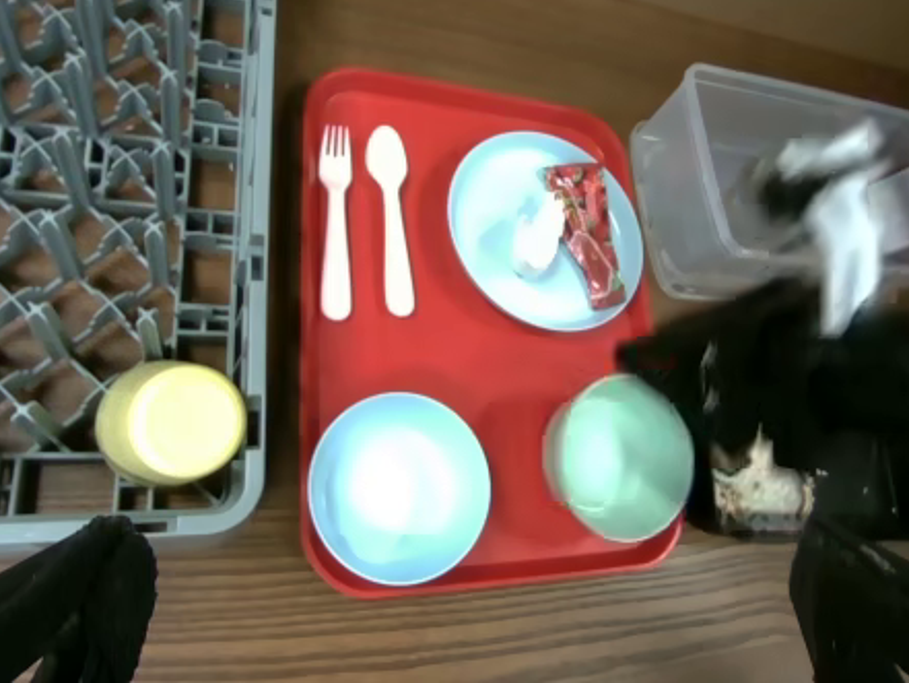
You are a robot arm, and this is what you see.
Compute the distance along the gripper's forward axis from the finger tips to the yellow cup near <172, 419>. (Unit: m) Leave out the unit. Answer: 0.201
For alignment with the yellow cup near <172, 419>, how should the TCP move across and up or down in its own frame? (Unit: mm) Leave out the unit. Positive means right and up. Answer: -148, -120
